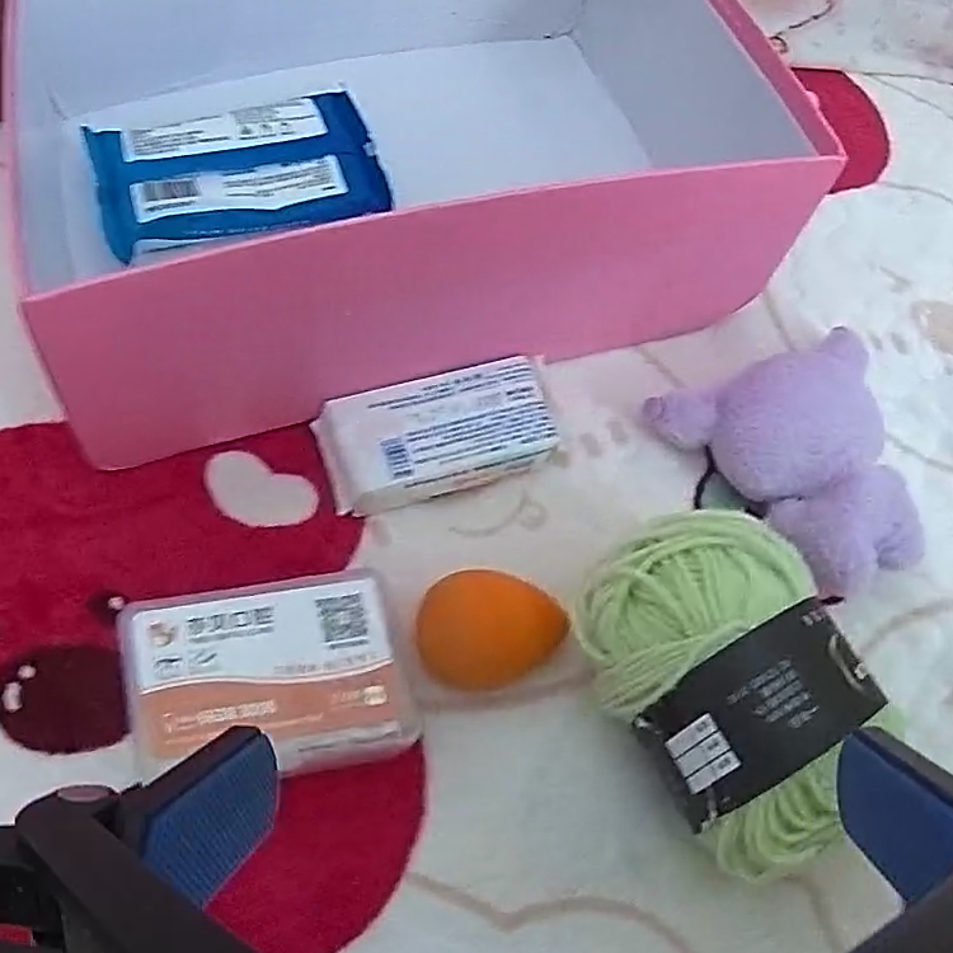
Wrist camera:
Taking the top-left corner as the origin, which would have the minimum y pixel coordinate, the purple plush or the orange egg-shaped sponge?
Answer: The purple plush.
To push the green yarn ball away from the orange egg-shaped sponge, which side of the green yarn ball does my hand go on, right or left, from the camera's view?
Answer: Left.
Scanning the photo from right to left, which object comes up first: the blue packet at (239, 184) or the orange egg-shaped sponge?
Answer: The orange egg-shaped sponge.
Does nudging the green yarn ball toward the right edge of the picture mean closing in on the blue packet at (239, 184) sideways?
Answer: No.
